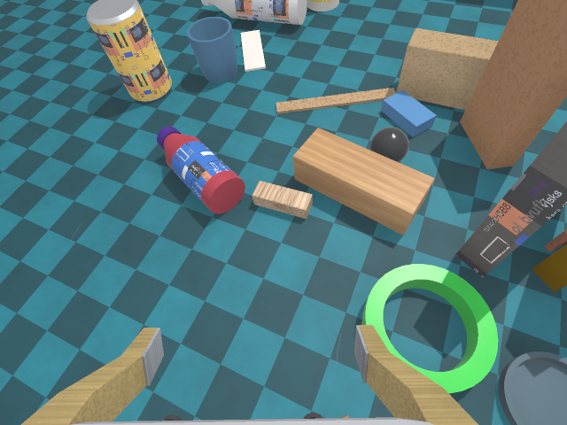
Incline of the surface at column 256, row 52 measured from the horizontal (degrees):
0
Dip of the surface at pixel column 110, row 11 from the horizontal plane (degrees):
0
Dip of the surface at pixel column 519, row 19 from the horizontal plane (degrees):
90
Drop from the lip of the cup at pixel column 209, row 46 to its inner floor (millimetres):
66
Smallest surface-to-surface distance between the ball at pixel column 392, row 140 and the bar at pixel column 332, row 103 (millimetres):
82
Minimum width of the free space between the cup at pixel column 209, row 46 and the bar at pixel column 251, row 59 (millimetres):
11
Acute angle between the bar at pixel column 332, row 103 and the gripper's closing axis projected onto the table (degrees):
5
